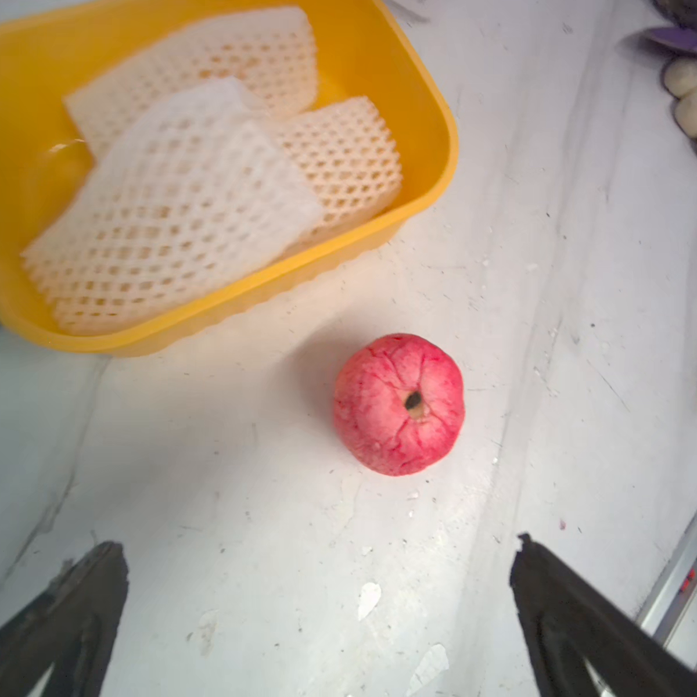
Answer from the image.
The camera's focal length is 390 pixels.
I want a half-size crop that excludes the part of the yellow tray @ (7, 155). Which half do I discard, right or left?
Left
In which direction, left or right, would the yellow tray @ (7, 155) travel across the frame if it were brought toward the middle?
Right
